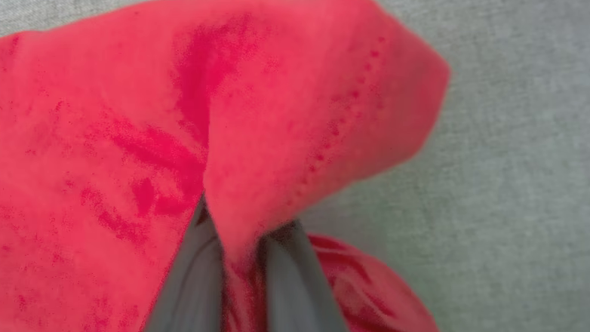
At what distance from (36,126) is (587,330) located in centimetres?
20.2

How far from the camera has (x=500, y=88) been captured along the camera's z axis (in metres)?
0.128

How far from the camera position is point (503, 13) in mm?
128

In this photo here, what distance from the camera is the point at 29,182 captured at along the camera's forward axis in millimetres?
128

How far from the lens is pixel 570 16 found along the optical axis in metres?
0.128

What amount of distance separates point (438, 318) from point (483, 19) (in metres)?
0.099

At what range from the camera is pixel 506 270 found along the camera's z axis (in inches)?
5.05

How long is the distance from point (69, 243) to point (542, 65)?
0.175 m

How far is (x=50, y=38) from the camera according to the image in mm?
127

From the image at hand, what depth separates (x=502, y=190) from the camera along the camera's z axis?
0.418 ft

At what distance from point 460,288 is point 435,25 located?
87mm

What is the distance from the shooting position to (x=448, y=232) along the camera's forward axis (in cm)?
12.8

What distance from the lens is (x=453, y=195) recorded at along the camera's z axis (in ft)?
0.419

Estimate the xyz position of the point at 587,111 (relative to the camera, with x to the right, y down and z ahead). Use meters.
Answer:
(0.092, -0.017, 0.127)

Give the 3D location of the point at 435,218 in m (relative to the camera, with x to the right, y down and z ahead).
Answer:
(0.045, 0.017, 0.128)

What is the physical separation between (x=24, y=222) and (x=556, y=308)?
18.9 cm

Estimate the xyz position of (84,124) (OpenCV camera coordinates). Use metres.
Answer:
(-0.077, -0.015, 0.125)
